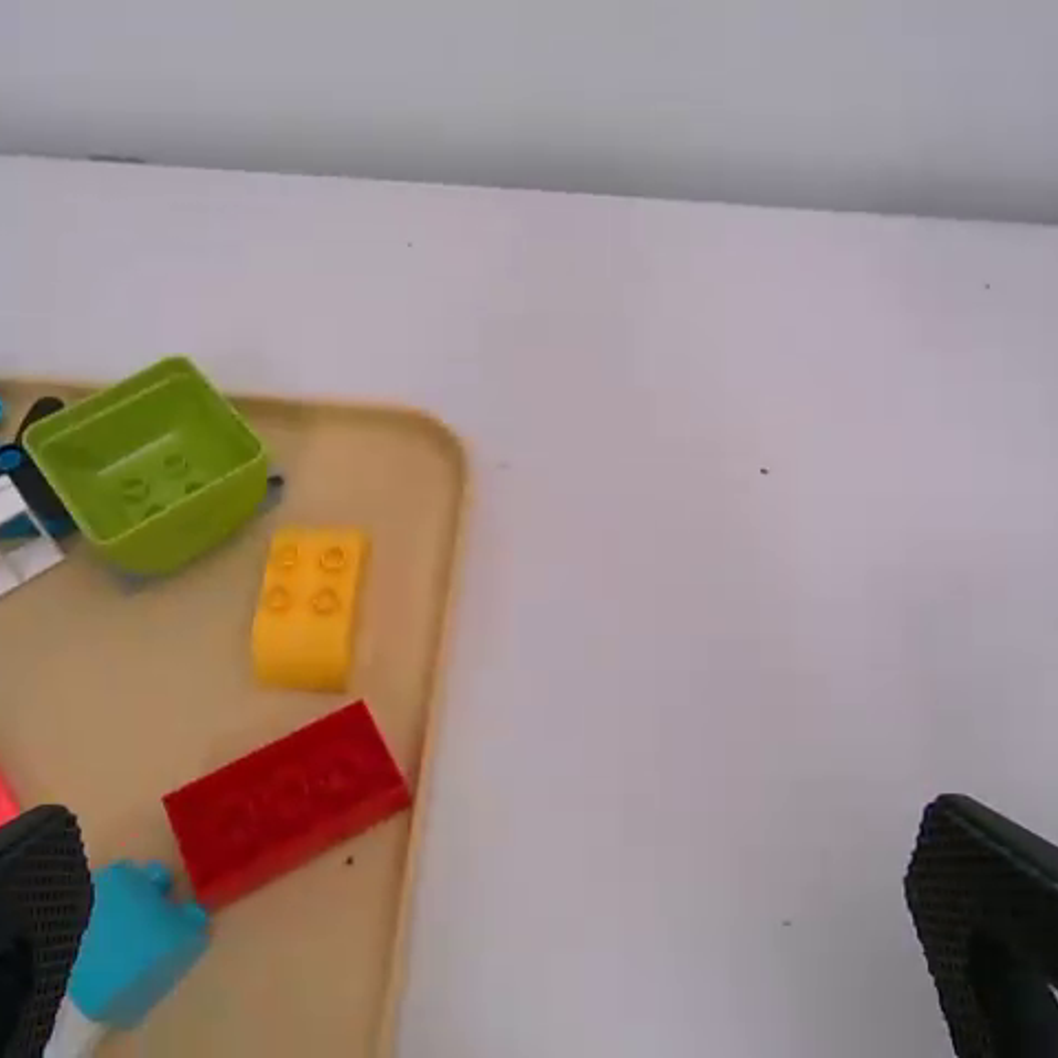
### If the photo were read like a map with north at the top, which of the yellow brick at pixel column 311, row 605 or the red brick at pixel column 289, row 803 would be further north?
the yellow brick

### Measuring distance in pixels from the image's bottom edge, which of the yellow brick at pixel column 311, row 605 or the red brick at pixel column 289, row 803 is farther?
the yellow brick

